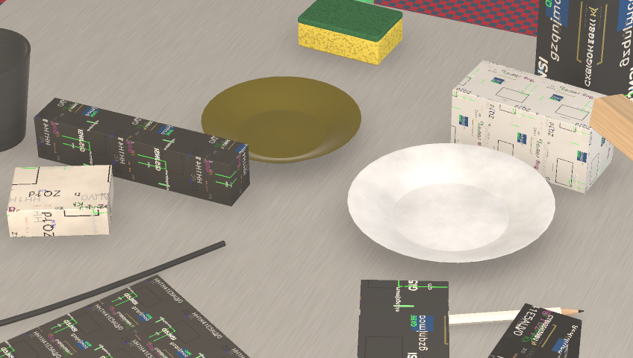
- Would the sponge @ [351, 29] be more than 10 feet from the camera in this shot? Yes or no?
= no
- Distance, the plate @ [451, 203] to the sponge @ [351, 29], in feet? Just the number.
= 0.9
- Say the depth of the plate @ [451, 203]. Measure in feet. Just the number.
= 5.3
